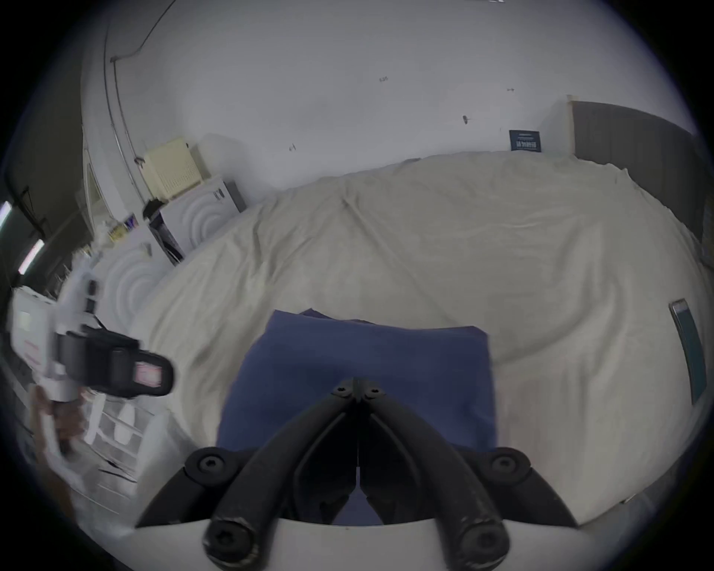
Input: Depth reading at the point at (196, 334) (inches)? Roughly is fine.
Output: 13 inches.
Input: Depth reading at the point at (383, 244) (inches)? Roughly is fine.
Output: 14 inches.
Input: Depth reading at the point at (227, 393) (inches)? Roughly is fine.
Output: 8 inches.
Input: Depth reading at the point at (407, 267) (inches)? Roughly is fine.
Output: 11 inches.
